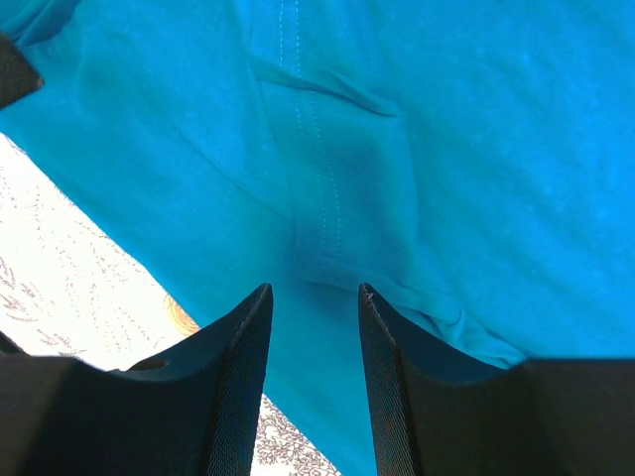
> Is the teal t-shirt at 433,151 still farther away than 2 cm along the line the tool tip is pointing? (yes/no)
yes
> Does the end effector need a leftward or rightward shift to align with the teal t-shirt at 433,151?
right
